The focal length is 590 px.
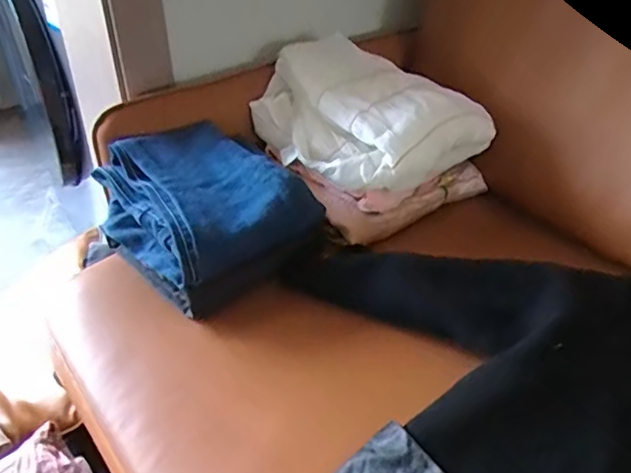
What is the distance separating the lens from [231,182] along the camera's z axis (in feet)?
2.23

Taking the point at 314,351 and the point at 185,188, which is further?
the point at 185,188

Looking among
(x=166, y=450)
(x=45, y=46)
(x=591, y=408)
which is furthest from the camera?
(x=45, y=46)

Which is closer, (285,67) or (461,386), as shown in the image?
(461,386)

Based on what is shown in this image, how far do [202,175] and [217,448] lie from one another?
1.025 ft

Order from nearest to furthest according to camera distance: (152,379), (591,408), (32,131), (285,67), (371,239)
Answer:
(591,408) → (152,379) → (371,239) → (285,67) → (32,131)

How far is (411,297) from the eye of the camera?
25.15 inches

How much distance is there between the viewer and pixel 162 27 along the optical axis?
0.81m

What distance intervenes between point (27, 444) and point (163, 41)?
0.55 meters

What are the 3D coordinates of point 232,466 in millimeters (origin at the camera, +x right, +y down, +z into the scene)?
(-70, 196, 502)

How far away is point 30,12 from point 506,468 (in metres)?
1.20

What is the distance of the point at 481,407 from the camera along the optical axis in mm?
464

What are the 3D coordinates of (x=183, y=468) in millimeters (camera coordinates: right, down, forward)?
(-112, 197, 501)

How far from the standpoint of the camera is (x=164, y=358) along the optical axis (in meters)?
0.60

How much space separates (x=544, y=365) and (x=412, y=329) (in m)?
0.17

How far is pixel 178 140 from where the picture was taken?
2.433 ft

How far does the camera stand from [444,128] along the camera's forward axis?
69.7 centimetres

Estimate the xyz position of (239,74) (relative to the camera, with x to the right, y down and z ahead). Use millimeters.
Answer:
(-104, -222, 808)

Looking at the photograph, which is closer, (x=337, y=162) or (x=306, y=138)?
(x=337, y=162)

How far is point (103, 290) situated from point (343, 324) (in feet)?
0.99

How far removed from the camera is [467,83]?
0.82m

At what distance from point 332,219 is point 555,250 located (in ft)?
1.07

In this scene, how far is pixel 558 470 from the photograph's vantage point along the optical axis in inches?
16.84
